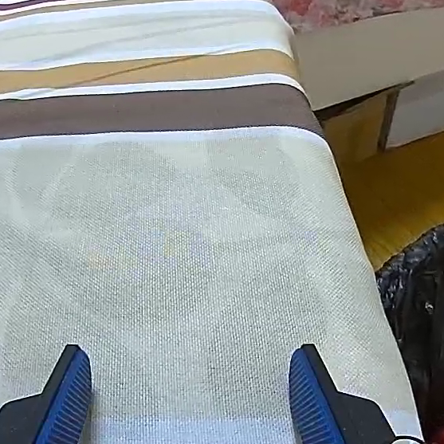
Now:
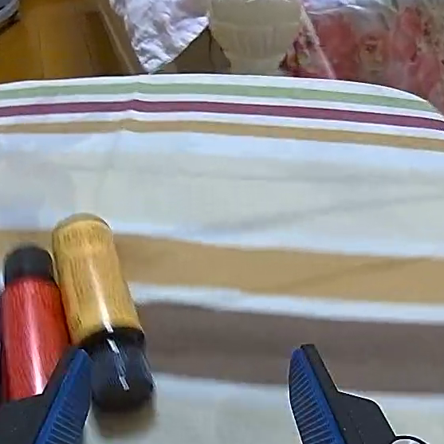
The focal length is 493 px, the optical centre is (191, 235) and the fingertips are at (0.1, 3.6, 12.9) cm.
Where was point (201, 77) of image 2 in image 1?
out of view
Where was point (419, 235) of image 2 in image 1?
[202, 44]
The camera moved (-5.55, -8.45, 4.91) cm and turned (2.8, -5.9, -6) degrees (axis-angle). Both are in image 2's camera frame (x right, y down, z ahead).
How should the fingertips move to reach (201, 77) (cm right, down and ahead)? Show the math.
Same point in image 1: out of view, so can't triangulate
Depth by eye ≈ 29.6 cm
Right of the camera ≈ 0.6 cm
Down from the camera ≈ -9.8 cm
Offset = (right, down, depth) − fingertips = (0.6, -9.8, 29.6) − (0.1, 3.6, 12.9) = (0.5, -13.4, 16.7) cm
Between the fingers? no
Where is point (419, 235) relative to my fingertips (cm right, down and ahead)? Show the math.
Same point in image 1: (202, 44)
Lens distortion: too large to triangulate
Depth by eye ≈ 19.5 cm
Right of the camera ≈ 9.7 cm
Down from the camera ≈ 0.0 cm
Offset = (right, down, depth) − fingertips = (9.7, 0.0, 19.5) − (0.1, 3.6, 12.9) = (9.6, -3.6, 6.6) cm
Between the fingers? no
